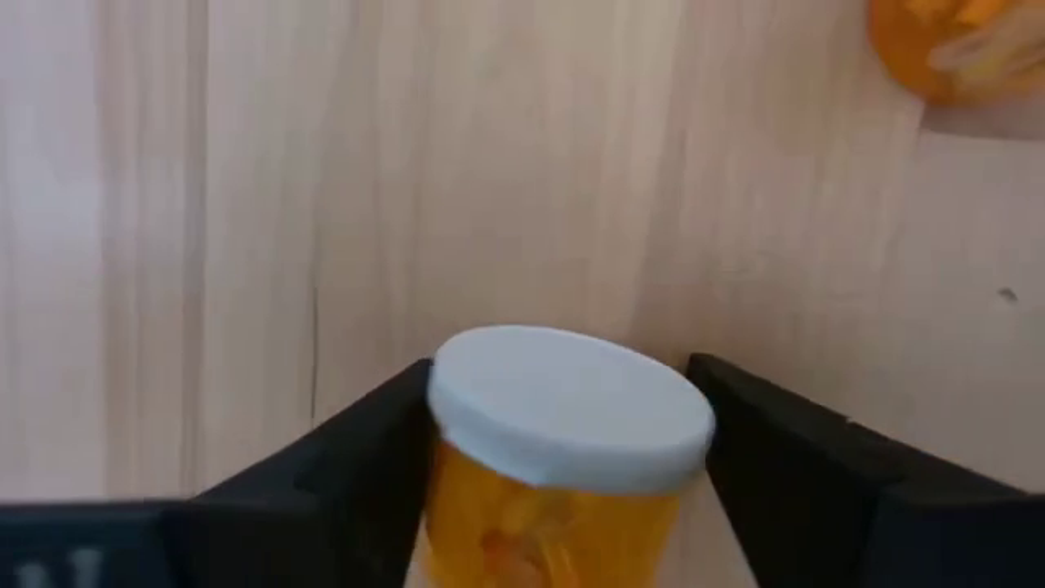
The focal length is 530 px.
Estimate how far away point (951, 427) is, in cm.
10.3
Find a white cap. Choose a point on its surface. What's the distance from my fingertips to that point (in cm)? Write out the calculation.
Where the fingertips would meet: at (574, 383), depth ≈ 10.9 cm
White cap: at (575, 415), depth ≈ 7.5 cm
Ahead = object depth - fingertip depth = 7.5 - 10.9 = -3.4 cm
Right of the fingertips ≈ -0.3 cm
Down from the fingertips ≈ -0.1 cm
Straight-line distance = sqrt(ahead^2 + right^2 + down^2) = sqrt((-3.4)^2 + (-0.3)^2 + (-0.1)^2) = 3.4 cm
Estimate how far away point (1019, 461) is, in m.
0.102
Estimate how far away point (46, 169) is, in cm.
11.1
